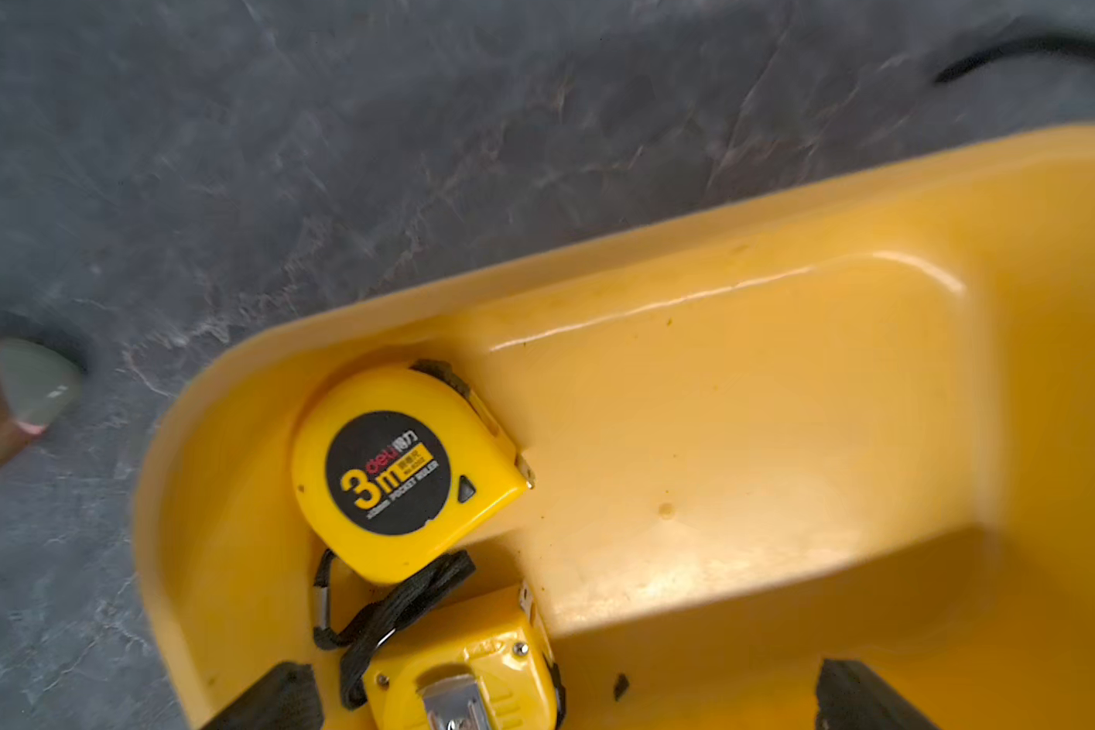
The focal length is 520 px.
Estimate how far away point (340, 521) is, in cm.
14.8
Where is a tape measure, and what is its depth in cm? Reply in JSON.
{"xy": [408, 465], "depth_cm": 14.4}
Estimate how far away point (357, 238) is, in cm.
16.0
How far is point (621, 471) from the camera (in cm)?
17.3
